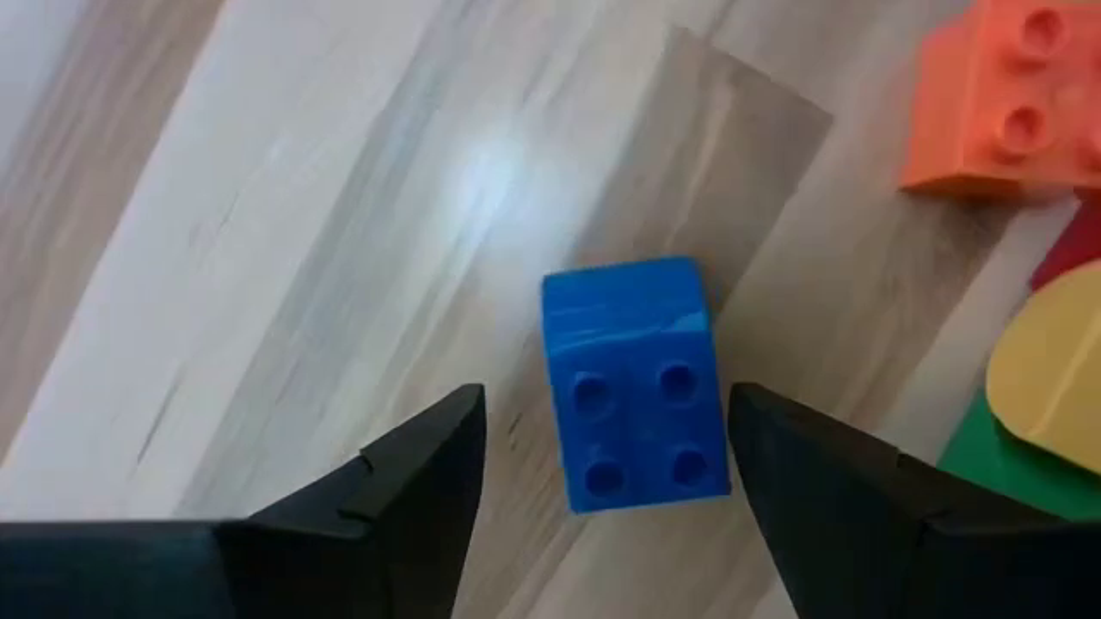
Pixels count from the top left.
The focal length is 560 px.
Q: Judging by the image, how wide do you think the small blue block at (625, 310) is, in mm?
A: 30
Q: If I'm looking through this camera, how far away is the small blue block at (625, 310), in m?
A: 0.107
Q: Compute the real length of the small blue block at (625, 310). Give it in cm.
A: 4.8
